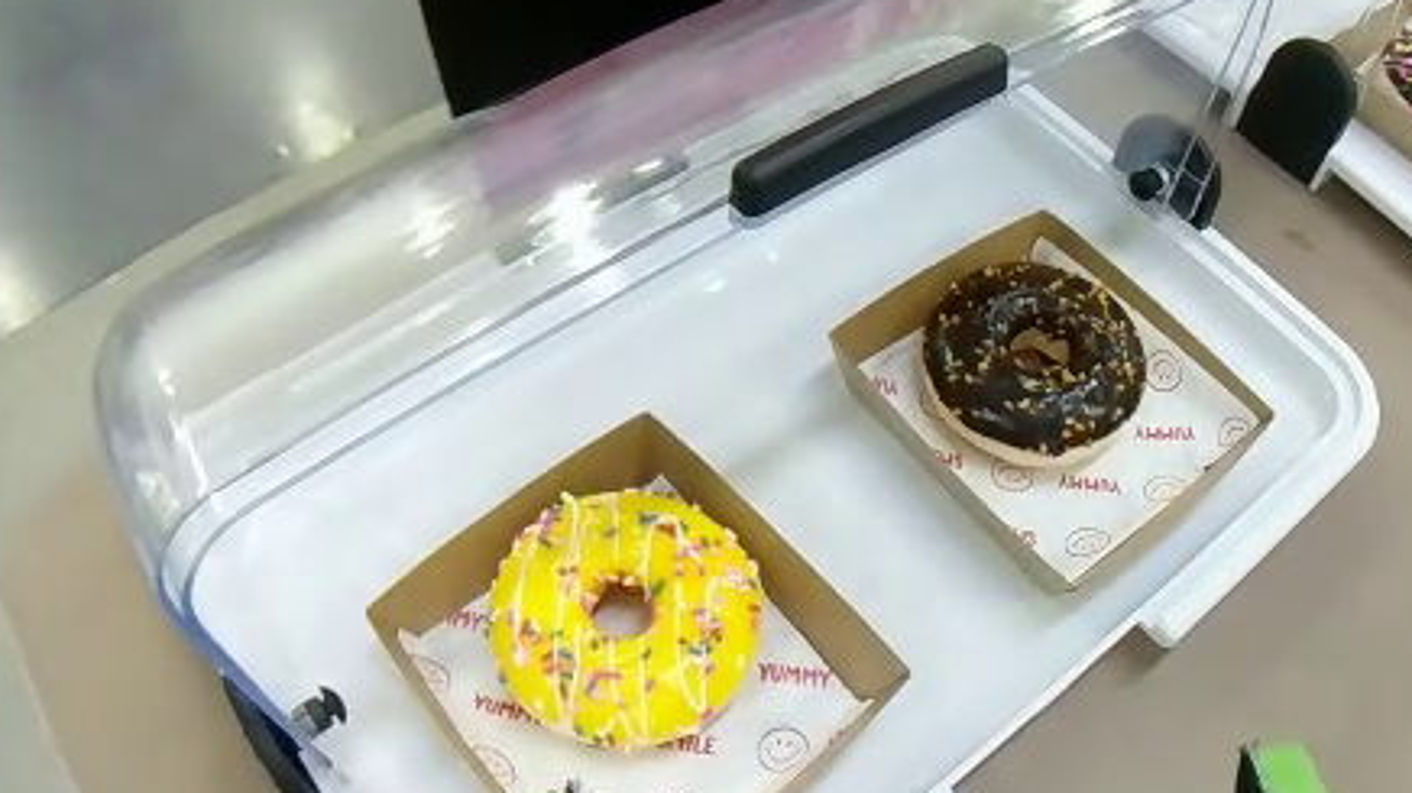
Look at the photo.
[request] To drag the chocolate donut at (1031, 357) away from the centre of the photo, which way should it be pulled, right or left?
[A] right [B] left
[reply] A
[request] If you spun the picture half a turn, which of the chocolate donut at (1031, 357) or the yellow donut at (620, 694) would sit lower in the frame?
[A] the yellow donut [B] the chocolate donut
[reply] B
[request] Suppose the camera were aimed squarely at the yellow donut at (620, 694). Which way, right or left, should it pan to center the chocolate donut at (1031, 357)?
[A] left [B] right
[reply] B
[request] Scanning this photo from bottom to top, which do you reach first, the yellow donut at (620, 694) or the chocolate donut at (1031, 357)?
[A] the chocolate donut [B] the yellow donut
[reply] B
